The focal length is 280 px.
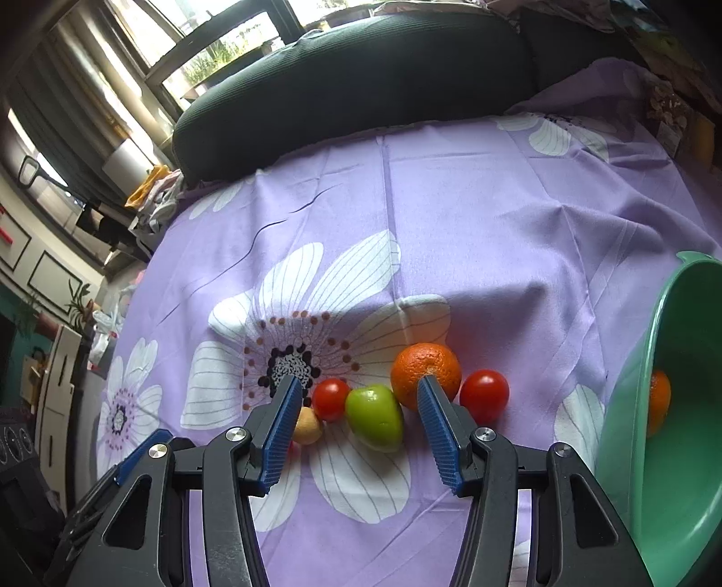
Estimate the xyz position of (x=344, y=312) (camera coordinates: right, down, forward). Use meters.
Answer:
(-0.011, 0.002, 0.190)

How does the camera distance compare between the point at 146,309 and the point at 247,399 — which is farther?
the point at 146,309

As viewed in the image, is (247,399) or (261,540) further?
(247,399)

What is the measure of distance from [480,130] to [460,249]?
9.36 inches

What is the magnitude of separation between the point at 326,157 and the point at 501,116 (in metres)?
0.283

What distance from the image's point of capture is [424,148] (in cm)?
30.5

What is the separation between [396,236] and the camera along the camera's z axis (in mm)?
224

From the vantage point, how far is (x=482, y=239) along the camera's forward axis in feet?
0.672

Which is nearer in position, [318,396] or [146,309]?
[318,396]

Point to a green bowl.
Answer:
[677, 429]

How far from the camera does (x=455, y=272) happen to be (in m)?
0.179

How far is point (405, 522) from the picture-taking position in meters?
0.133

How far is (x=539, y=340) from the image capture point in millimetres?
140

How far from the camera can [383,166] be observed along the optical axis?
29.9cm

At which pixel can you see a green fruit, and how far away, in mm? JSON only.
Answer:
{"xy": [374, 417], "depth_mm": 150}

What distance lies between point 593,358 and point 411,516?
0.150 m

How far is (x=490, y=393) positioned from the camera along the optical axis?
0.445 ft

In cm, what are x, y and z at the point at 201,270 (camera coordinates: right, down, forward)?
(-21.6, -5.3, 33.2)

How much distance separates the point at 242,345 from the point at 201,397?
0.197 ft
